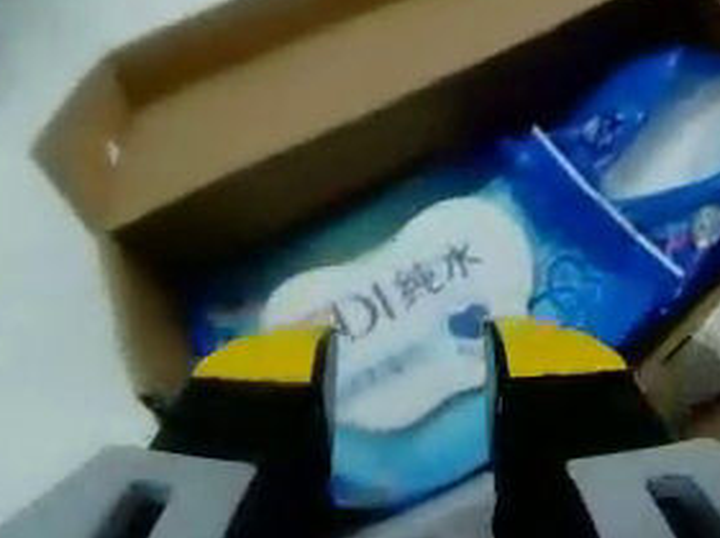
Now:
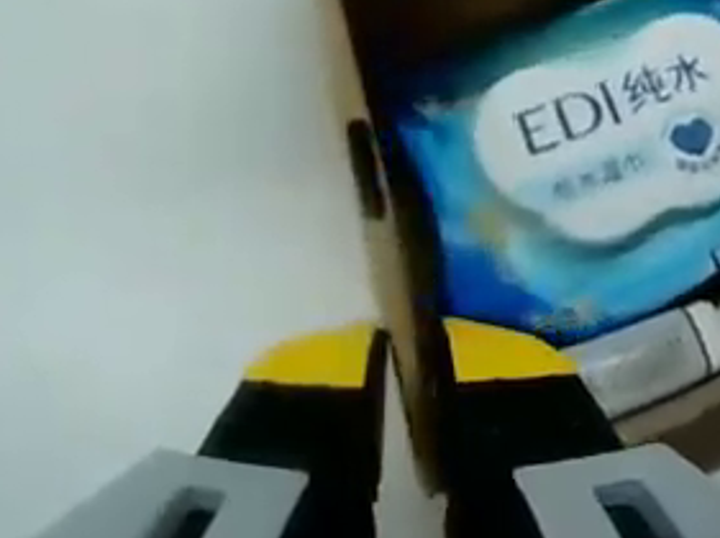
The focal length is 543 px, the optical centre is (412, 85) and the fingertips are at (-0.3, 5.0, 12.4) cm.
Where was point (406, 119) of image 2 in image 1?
[206, 332]
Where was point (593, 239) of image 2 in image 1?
[385, 427]
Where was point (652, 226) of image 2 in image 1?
[441, 408]
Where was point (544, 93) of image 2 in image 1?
[322, 297]
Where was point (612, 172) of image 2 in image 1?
[394, 365]
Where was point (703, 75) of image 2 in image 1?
[475, 260]
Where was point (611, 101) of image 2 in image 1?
[384, 299]
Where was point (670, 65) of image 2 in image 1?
[440, 256]
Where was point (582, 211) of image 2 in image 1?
[371, 403]
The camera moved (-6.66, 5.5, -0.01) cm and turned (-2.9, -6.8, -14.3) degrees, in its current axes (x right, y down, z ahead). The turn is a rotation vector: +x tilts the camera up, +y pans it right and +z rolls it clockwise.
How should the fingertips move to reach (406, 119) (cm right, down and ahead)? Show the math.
Same point in image 1: (206, 332)
Lens distortion: too large to triangulate
Estimated depth ≈ 19.8 cm
Right of the camera = (x - centre x) · depth / focal length = (406 - 412) · 19.8 / 543 = -0.2 cm
Down from the camera = (y - centre y) · depth / focal length = (119 - 85) · 19.8 / 543 = 1.2 cm
Offset = (right, down, depth) - fingertips = (-0.2, 1.2, 19.8) - (-0.3, 5.0, 12.4) = (0.1, -3.8, 7.4) cm
If I closed now, would that point be between the fingertips? no
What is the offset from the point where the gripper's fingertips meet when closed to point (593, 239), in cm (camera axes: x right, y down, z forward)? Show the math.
Same point in image 1: (385, 427)
Lens distortion: too large to triangulate
Estimated depth ≈ 16.2 cm
Right of the camera ≈ 5.8 cm
Down from the camera ≈ 4.9 cm
Offset = (right, down, depth) - fingertips = (5.8, 4.9, 16.2) - (-0.3, 5.0, 12.4) = (6.1, -0.1, 3.8) cm
If I closed now, would that point be between the fingertips? no
